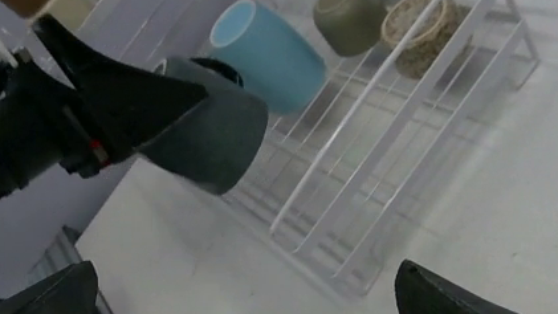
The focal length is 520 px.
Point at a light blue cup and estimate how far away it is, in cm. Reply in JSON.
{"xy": [282, 70], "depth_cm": 50.0}
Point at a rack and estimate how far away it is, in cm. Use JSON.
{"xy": [367, 163], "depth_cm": 37.7}
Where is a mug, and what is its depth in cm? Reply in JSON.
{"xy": [350, 11], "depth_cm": 48.5}
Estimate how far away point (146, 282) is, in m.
0.65
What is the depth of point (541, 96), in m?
0.43
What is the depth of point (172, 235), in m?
0.66
